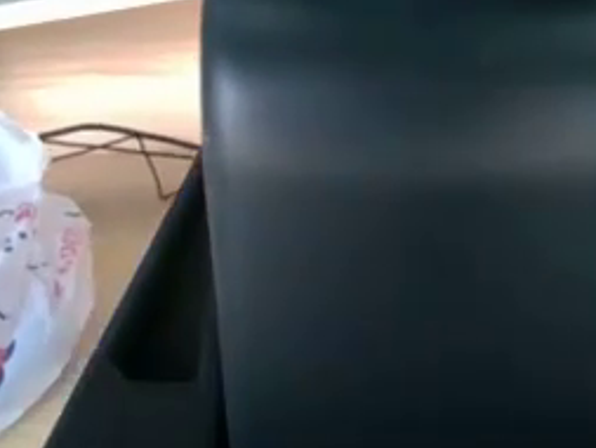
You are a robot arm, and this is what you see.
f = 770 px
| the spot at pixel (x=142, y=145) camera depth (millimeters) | 757 |
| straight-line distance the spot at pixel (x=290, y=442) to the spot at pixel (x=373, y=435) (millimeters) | 8 |
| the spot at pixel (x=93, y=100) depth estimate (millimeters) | 767 |
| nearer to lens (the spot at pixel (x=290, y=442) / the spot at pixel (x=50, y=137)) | spot at pixel (x=290, y=442) |
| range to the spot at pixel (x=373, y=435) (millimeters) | 71 |
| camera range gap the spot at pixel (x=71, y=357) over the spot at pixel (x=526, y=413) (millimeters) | 390 |
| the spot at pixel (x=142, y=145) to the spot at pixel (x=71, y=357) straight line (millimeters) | 335 |
